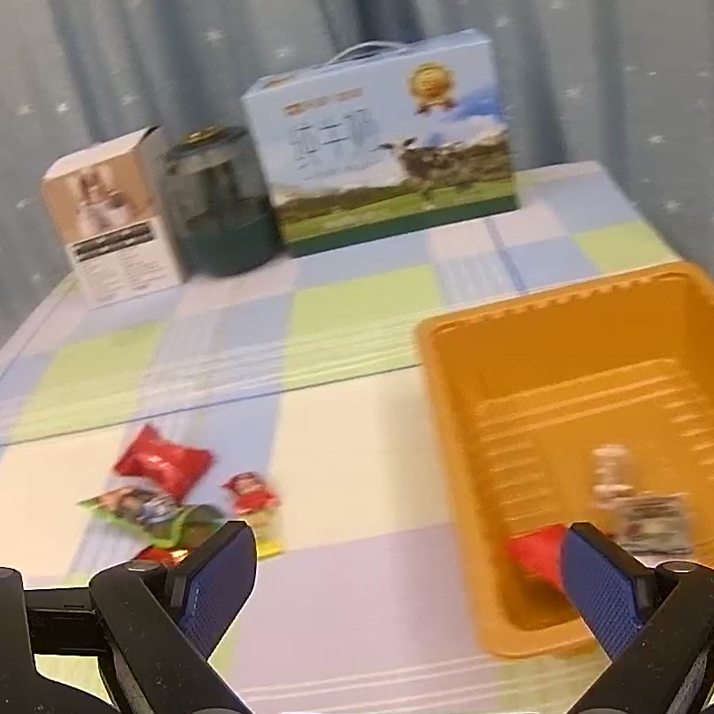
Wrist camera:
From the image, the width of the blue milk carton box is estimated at 10.6 inches.
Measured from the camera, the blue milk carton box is 27.5 inches away.
